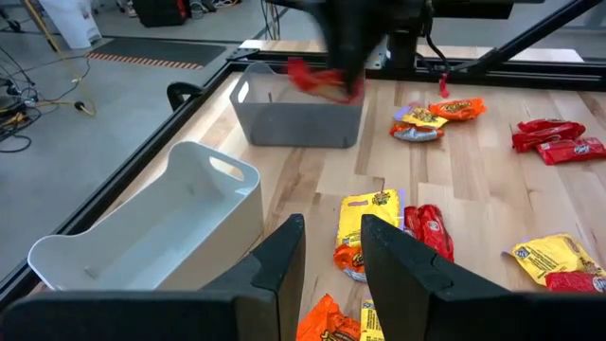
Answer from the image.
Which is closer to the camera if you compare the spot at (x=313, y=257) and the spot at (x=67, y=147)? the spot at (x=313, y=257)
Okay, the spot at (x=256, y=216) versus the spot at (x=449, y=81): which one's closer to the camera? the spot at (x=256, y=216)
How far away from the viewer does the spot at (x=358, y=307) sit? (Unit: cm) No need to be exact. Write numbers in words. thirty centimetres
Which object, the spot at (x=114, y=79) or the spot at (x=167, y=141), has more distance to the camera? the spot at (x=114, y=79)
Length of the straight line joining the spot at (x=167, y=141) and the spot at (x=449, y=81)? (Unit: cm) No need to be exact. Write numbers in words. fifty-three centimetres
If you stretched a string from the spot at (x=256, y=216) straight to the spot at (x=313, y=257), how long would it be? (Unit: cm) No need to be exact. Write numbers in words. eight centimetres
